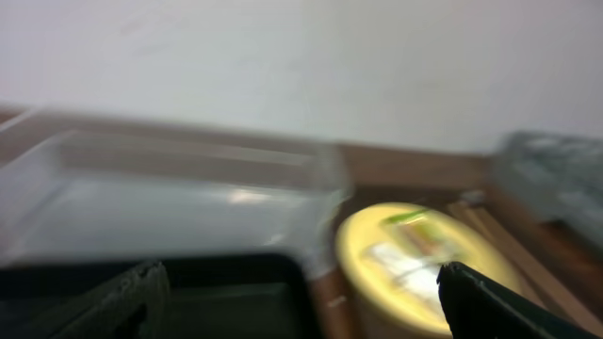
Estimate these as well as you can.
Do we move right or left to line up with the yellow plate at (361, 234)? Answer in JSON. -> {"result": "right"}
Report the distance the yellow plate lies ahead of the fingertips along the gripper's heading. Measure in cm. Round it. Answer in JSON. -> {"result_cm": 23}
